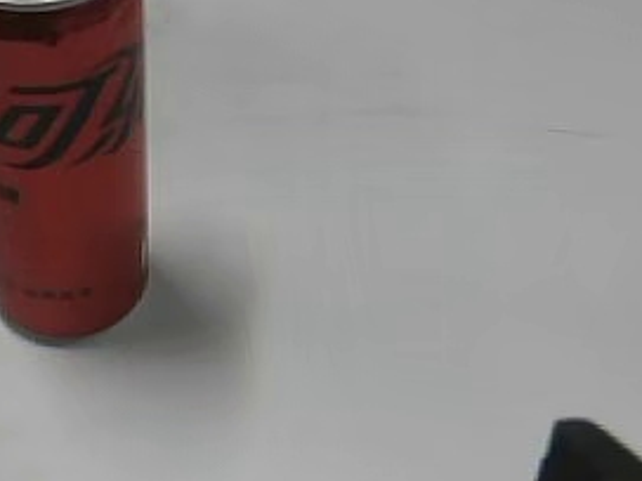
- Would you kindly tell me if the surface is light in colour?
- Yes, it is.
- Of the spot at (116, 74) and the spot at (461, 199), which sits deeper in the scene?
- The spot at (461, 199)
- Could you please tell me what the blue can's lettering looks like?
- The can is red, with black lettering.
- The cola at pixel (38, 114): more than 20 cm from the lens or not? Reply YES or NO.
- YES
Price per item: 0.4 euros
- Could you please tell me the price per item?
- 0.4 euros
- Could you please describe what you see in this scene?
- A red drink can with black lettering stands on a pale, whitish surface at the left, partly cut off by the edge of the view. A dark shape, probably part of the gripper, pokes in at the lower right corner. The rest of the surface looks empty apart from a few faint marks.
- Depth estimate for the spot at (253, 394), please.
- 36.1 cm
